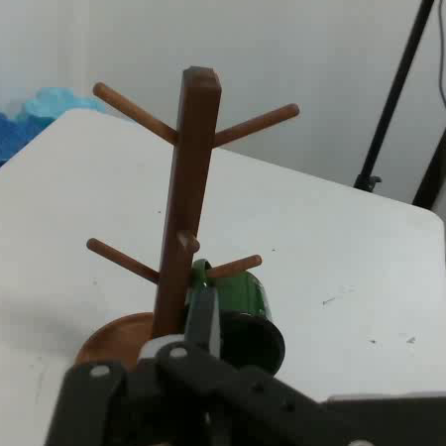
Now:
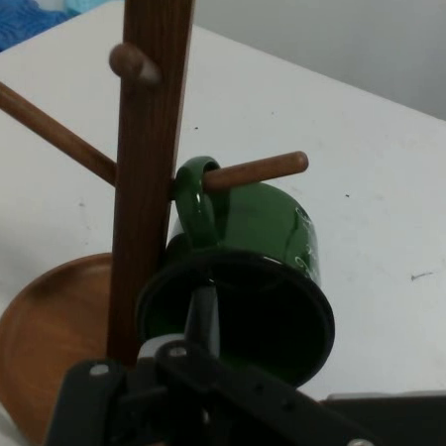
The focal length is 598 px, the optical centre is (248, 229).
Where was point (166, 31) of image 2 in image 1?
[191, 212]
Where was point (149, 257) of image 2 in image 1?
[175, 320]
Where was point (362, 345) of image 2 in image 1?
[297, 353]
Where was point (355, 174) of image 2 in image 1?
[275, 233]
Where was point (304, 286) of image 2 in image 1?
[266, 325]
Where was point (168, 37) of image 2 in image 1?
[192, 215]
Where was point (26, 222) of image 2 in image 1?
[61, 301]
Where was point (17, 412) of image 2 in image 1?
hidden
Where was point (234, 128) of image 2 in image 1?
hidden
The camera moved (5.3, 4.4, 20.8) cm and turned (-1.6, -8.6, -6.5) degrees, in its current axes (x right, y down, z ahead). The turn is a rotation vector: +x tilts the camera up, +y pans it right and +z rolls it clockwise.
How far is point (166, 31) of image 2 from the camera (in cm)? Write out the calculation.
Match in image 1: (191, 212)
Lens distortion: small
With the camera's turn undone = (191, 212) rotated by (1.6, 8.6, 6.5) degrees = (284, 194)
Parallax in y = 194 − 31 = 163 px
Pixels from centre = 194 − 229 = -35 px
Depth = (focal length × move down − pixels from centre × move ahead) / parallax = (598 × 4.4 − (-35) × 20.8) / 163 = (2631.2 − (-728)) / 163 = 3359.2 / 163 = 20.6 cm
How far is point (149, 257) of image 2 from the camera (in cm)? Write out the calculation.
Match in image 1: (175, 320)
Lens distortion: small
With the camera's turn undone = (175, 320) rotated by (1.6, 8.6, 6.5) degrees = (256, 299)
Parallax in x = 256 − 149 = 107 px
Pixels from centre = 256 − 248 = 8 px
Depth = (focal length × move right − pixels from centre × move ahead) / parallax = (598 × 5.3 − 8 × 20.8) / 107 = (3169.4 − 166.4) / 107 = 3003 / 107 = 28.1 cm
